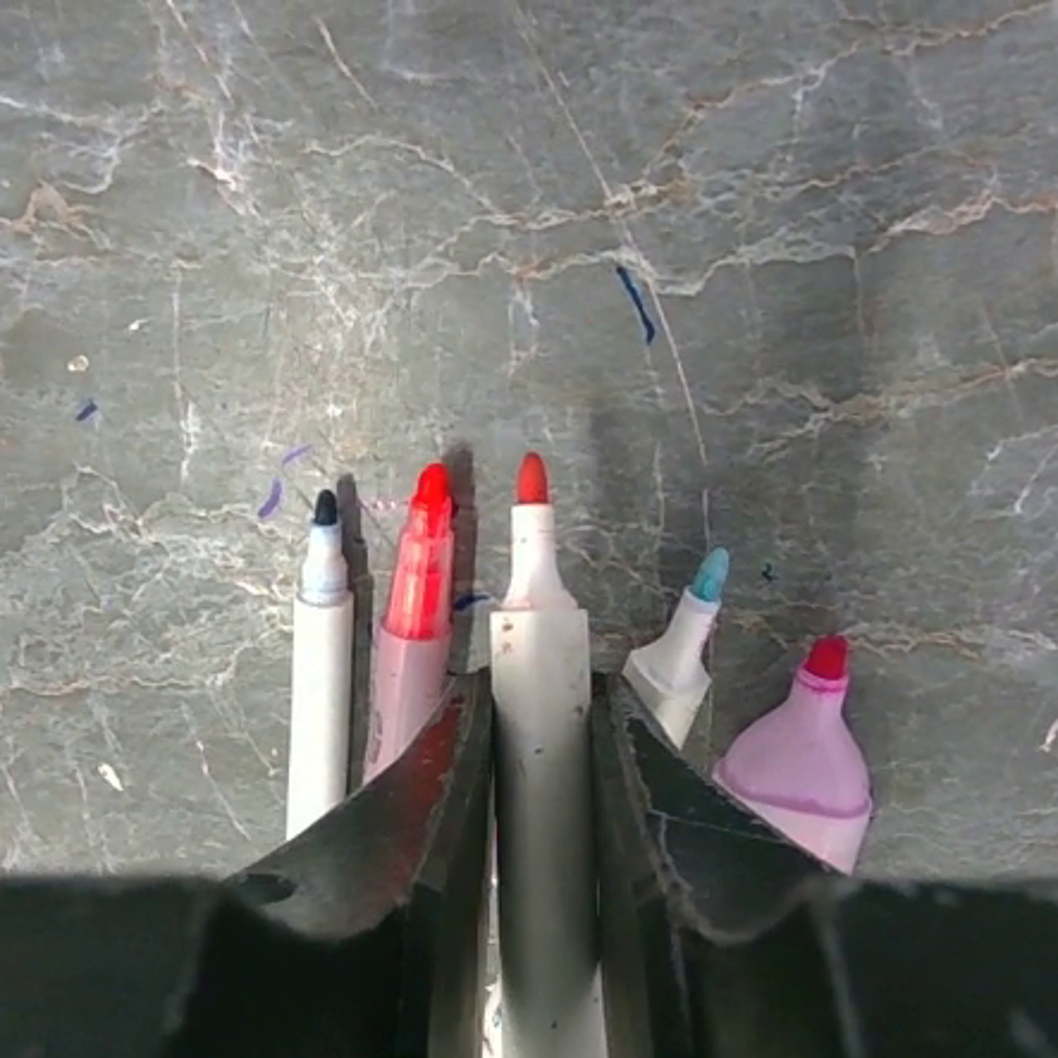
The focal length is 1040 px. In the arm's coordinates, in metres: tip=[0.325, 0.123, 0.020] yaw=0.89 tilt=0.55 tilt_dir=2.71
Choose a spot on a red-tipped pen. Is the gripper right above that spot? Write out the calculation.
Red-tipped pen: at (533, 646)
Spot straight below the gripper: (544, 692)
Offset right in the image ≈ 0.002 m
Offset up in the image ≈ 0.017 m
Image right, in the arm's axes = (cos(yaw), sin(yaw)) = (cos(0.89), sin(0.89)) = (0.629, 0.777)
Image up, in the arm's axes = (-sin(yaw), cos(yaw)) = (-0.777, 0.629)
Move = offset right * image right + offset up * image up = 0.002 * (0.629, 0.777) + 0.017 * (-0.777, 0.629) = (-0.012, 0.012) m
Target = tip + move = (0.325, 0.123) + (-0.012, 0.012) = (0.313, 0.135) m
Length of the move = sqrt((-0.012)^2 + 0.012^2) = 0.017 m
Lined up (within 0.02 m)? 0.017 < 0.02, so yes
